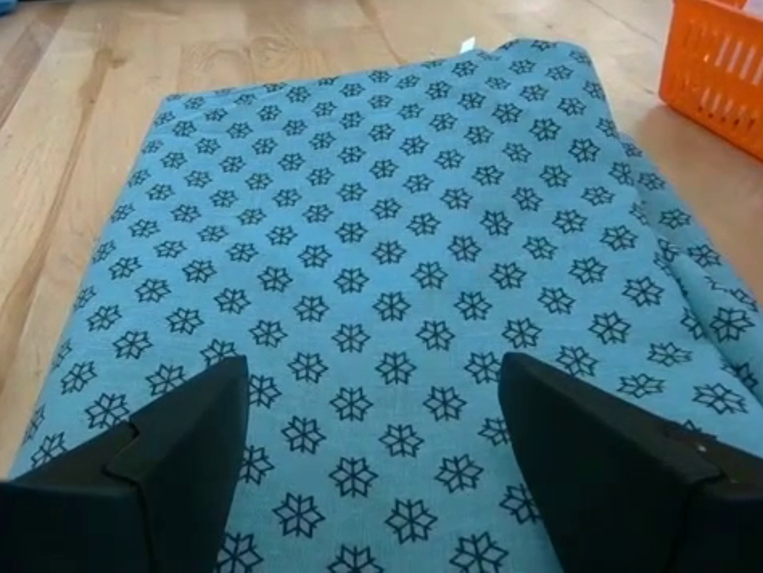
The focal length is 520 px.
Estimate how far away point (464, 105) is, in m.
0.176
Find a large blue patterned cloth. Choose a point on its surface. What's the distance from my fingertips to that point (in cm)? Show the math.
Where the fingertips would meet: pixel (375, 377), depth ≈ 10.9 cm
Large blue patterned cloth: pixel (382, 226), depth ≈ 15.0 cm
Forward = object depth - fingertip depth = 15.0 - 10.9 = 4.1 cm
Right of the fingertips ≈ 0.6 cm
Down from the fingertips ≈ -3.6 cm
Straight-line distance = √(forward² + right² + down²) = √(4.1² + 0.6² + (-3.6)²) = 5.5 cm
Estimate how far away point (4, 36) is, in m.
0.360
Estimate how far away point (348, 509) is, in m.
0.098
